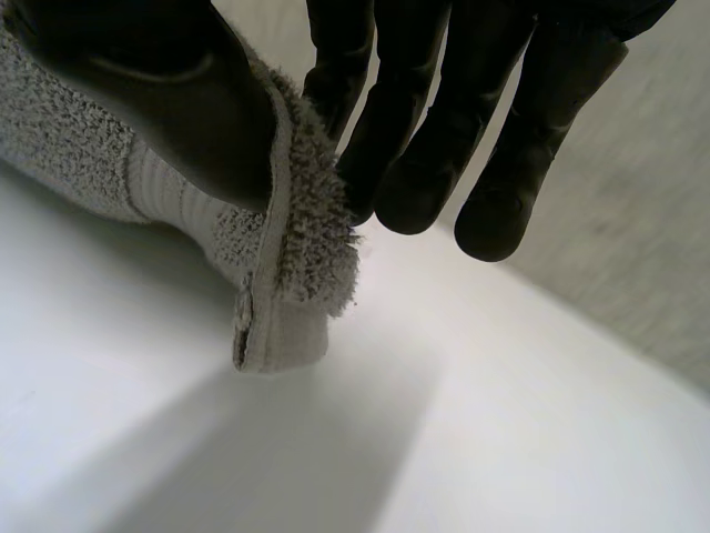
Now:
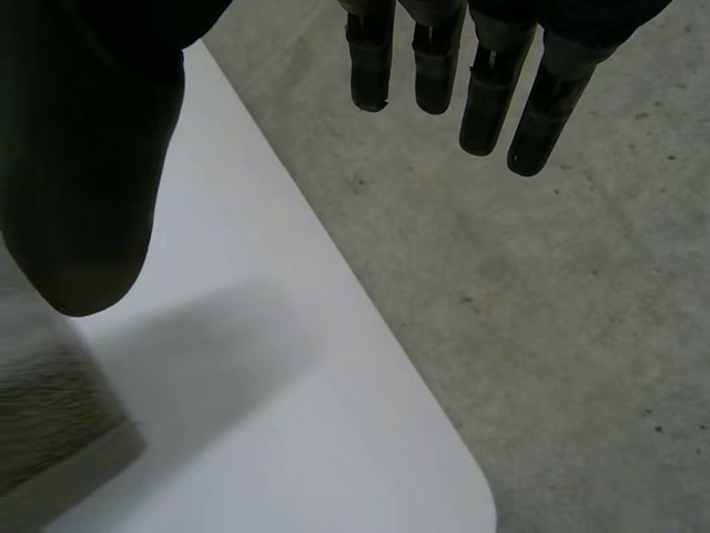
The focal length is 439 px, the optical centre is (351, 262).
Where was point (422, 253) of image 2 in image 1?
[537, 203]
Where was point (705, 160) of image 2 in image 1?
out of view
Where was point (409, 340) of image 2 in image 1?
[560, 290]
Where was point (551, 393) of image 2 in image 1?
out of view
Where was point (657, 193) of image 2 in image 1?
out of view
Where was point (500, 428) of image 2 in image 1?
[696, 336]
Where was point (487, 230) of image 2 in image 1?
[593, 152]
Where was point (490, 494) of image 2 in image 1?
out of view
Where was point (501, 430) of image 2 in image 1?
[698, 338]
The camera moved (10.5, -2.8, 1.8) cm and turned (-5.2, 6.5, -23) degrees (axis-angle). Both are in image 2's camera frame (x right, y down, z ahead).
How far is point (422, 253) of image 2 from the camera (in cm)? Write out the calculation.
Match in image 1: (537, 203)
Lens distortion: small
With the camera's turn undone = (537, 203) rotated by (5.2, -6.5, 23) degrees = (499, 232)
Disparity in x = 499 - 422 = 77 px
Pixels from centre = 499 - 351 = 148 px
Depth = (focal length * move right - pixels from centre * move ahead) / disparity = (439 * 10.5 - 148 * 1.8) / 77 = (4609.5 - 266.4) / 77 = 4343.1 / 77 = 56.4 cm
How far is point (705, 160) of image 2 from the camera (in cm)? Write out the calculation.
Match in image 1: out of view, so can't triangulate
Depth: about 42.5 cm
